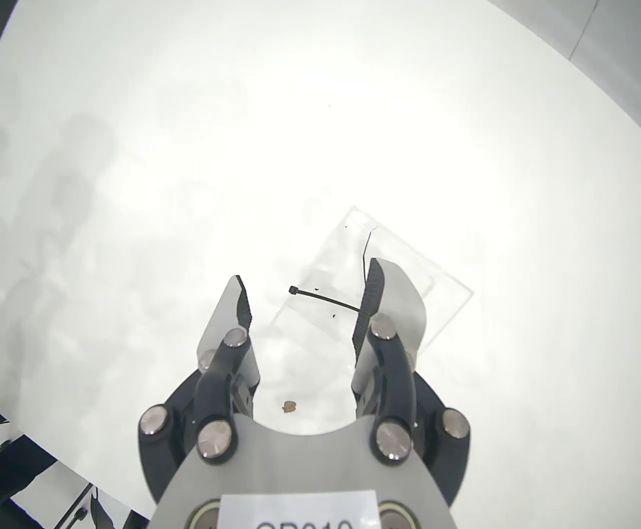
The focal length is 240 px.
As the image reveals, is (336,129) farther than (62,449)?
No

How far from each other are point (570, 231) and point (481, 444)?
0.638 ft

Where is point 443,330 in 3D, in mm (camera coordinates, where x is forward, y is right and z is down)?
(194, 109, 53)

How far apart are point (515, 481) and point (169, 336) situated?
0.34 m

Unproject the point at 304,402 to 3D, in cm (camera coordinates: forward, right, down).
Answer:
(21.3, -0.5, 12.0)

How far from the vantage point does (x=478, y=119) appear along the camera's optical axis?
169mm

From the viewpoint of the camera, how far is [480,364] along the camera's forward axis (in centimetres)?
19.5

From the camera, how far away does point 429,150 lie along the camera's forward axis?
6.89 inches

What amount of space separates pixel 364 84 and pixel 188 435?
0.22 m

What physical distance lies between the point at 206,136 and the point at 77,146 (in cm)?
11.5

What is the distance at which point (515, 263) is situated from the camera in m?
0.18

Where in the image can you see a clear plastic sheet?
(440, 295)

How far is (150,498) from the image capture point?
0.788 feet

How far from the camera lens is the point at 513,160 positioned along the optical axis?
17.1 centimetres

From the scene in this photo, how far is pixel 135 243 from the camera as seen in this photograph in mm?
203

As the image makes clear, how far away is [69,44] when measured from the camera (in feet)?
0.59

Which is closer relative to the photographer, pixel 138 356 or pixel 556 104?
pixel 556 104

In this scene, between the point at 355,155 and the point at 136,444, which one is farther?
the point at 136,444
